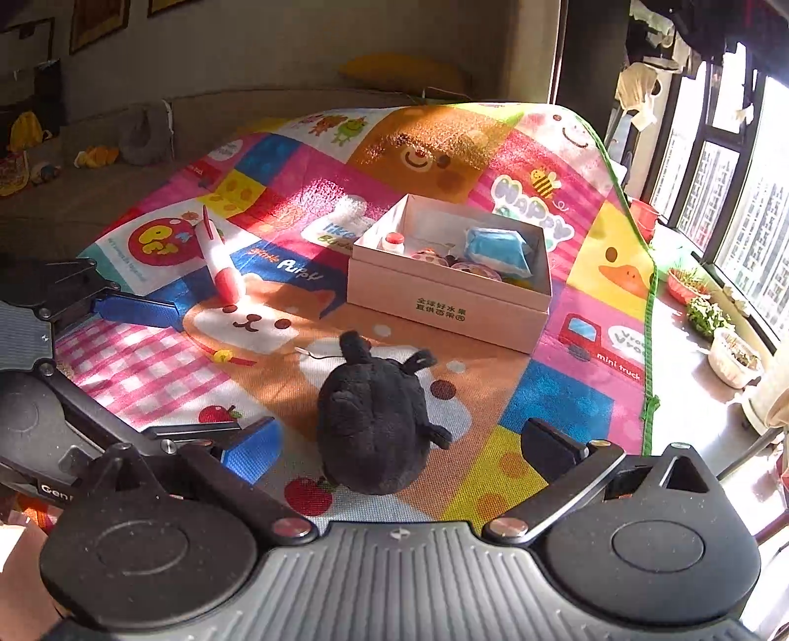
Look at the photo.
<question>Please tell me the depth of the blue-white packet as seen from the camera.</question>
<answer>0.390 meters</answer>
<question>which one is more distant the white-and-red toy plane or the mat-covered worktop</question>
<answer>the white-and-red toy plane</answer>
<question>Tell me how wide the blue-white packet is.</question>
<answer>0.068 meters</answer>
